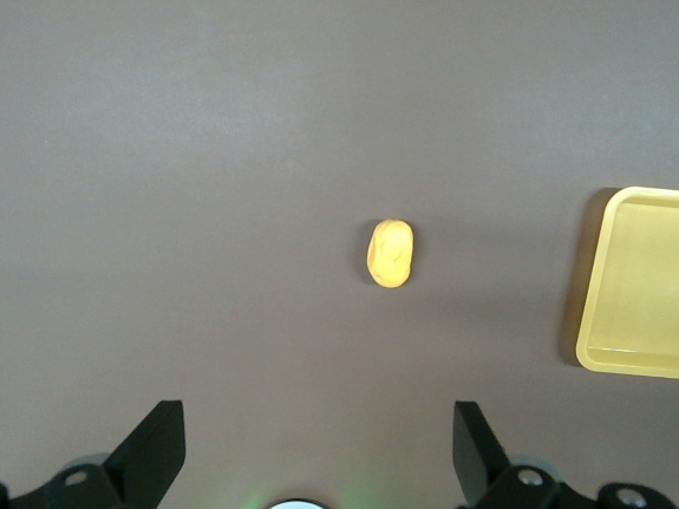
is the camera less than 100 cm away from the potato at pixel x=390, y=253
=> Yes
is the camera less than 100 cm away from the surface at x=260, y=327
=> Yes
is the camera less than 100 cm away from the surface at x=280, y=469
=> Yes
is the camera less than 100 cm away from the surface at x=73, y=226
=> Yes
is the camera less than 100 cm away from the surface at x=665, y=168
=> Yes
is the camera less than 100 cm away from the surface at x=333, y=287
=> Yes
